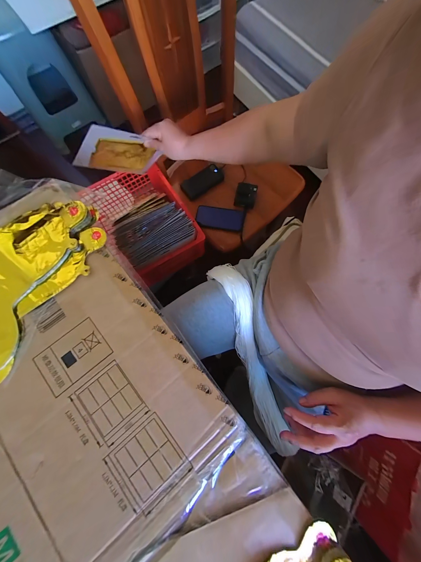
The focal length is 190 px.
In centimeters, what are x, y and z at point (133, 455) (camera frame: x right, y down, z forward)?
(-9.9, 22.5, 25.0)

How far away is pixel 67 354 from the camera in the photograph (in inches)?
10.83

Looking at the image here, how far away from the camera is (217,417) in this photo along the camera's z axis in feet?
0.862

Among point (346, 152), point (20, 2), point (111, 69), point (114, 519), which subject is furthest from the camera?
point (20, 2)

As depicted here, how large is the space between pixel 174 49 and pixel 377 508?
1491 millimetres

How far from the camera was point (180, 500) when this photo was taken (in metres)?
0.241

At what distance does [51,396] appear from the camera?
10.35 inches

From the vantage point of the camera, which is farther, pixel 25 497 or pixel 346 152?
pixel 25 497

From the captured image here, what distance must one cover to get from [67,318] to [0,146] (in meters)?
1.982

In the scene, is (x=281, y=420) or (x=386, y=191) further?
(x=281, y=420)

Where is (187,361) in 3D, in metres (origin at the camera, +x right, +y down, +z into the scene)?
(-0.033, 0.116, 0.277)

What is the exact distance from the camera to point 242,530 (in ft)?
0.756

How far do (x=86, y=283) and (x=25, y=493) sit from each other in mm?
266

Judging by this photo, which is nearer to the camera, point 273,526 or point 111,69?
point 273,526

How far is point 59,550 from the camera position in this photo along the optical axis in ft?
0.739

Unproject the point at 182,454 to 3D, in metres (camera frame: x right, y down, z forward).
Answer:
(-0.036, 0.226, 0.251)

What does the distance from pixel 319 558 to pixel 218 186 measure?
2.798ft

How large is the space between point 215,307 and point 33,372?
294 mm

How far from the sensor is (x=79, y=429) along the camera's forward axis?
25.3cm

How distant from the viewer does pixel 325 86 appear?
20.7 centimetres

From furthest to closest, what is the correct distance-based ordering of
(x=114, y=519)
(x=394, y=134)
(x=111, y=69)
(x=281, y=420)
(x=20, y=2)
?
(x=20, y=2) > (x=111, y=69) > (x=281, y=420) > (x=114, y=519) > (x=394, y=134)

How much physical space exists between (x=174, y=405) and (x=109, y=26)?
1.746 m

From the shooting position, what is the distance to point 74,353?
275 millimetres
